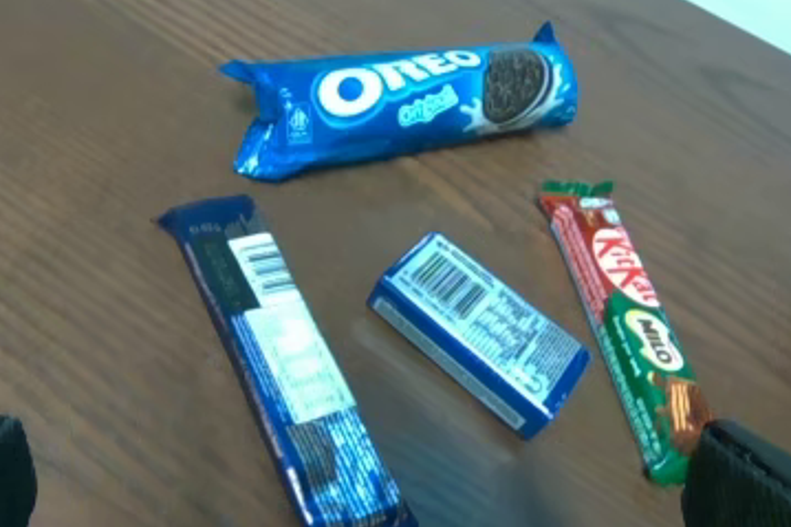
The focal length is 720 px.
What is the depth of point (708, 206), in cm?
38.7
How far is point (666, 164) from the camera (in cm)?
40.1
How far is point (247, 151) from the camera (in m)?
0.298
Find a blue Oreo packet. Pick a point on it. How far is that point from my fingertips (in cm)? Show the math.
Where the fingertips would meet: pixel (348, 460), depth: about 9.5 cm
Blue Oreo packet: pixel (364, 106), depth: about 29.8 cm
Ahead = object depth - fingertip depth = 29.8 - 9.5 = 20.3 cm
Right of the fingertips: about 0.5 cm
Down from the fingertips: about -7.5 cm
Distance = sqrt(ahead^2 + right^2 + down^2) = sqrt(20.3^2 + 0.5^2 + (-7.5)^2) = 21.6 cm
